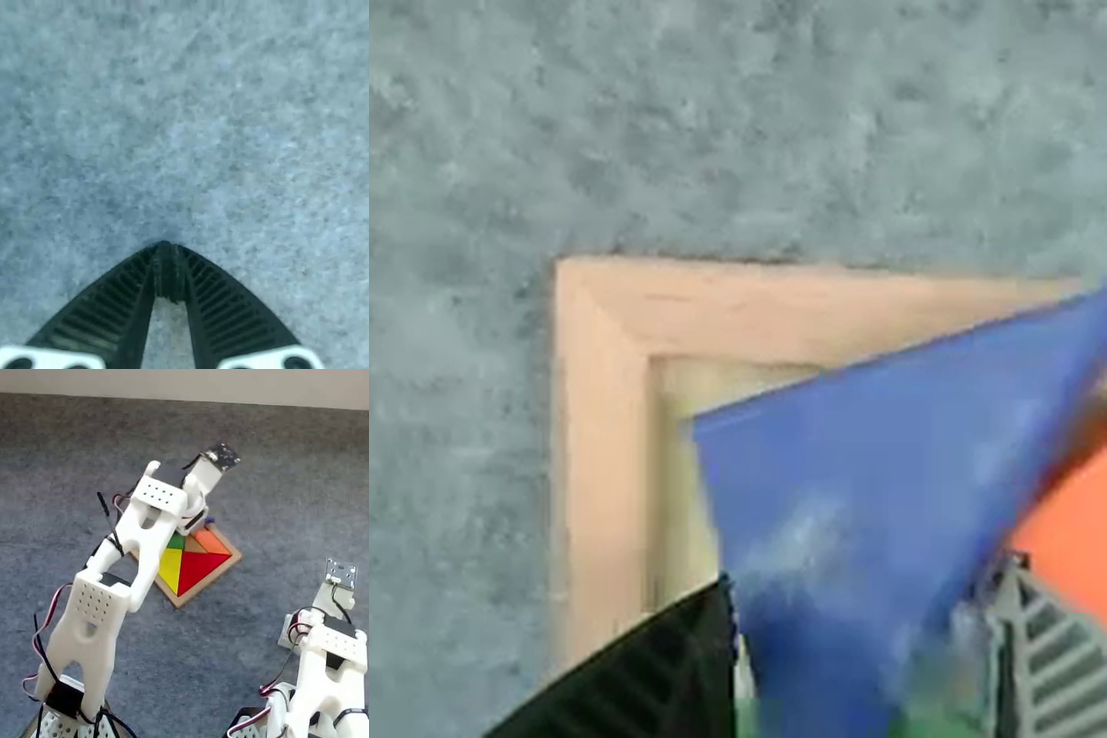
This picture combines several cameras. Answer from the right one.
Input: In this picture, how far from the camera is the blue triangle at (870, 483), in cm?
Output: 12.0 centimetres
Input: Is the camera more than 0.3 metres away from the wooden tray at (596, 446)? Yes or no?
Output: no
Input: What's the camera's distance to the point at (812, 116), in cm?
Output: 12.8 centimetres
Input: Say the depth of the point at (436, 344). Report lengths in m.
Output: 0.139 metres
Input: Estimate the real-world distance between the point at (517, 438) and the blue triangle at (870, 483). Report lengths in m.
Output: 0.044 metres
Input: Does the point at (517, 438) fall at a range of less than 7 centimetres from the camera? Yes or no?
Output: no
